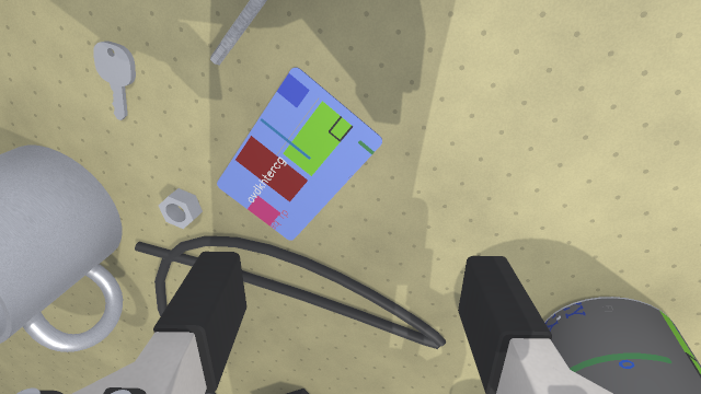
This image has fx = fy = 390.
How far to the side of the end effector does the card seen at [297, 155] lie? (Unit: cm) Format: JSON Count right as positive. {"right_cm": -2.9}
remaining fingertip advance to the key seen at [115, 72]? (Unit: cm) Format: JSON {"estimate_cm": 11.4}
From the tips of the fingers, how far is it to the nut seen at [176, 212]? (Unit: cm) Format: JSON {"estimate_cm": 16.3}
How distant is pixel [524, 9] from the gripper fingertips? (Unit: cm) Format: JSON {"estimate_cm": 12.1}
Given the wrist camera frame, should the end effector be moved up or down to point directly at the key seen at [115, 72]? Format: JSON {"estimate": "up"}
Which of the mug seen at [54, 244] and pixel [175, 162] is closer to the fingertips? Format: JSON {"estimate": "pixel [175, 162]"}
